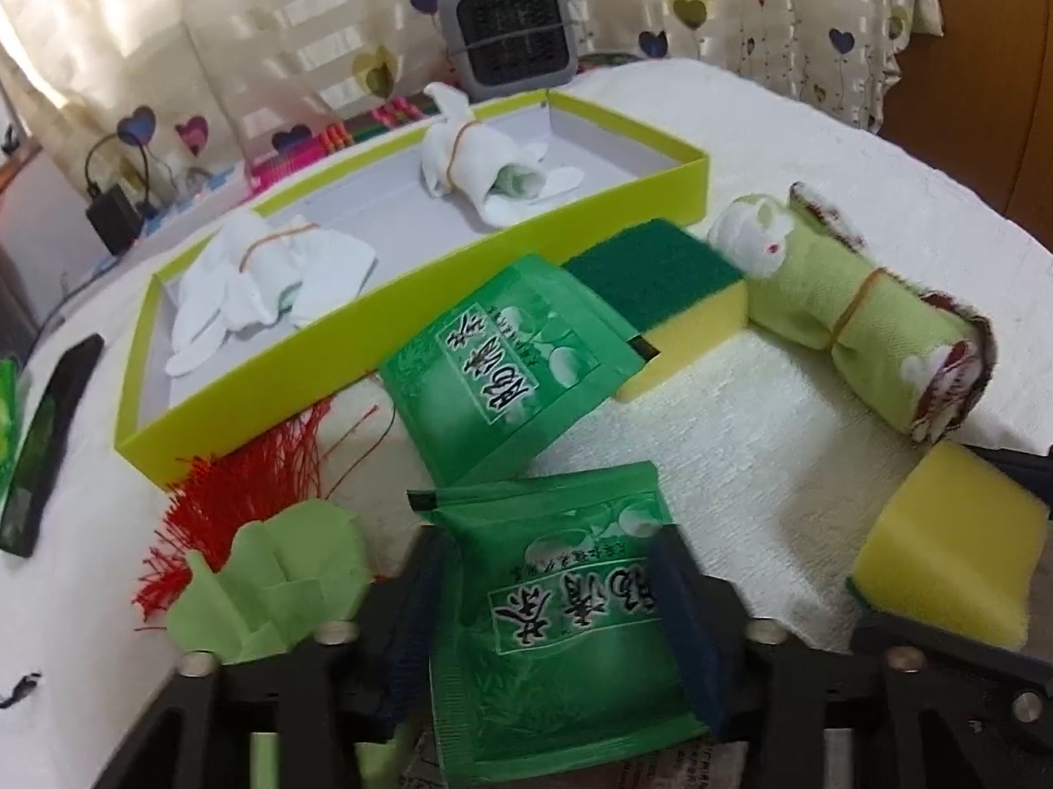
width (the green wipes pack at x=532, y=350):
0.072 m
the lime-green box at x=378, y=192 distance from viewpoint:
0.260 m
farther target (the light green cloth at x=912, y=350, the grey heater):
the grey heater
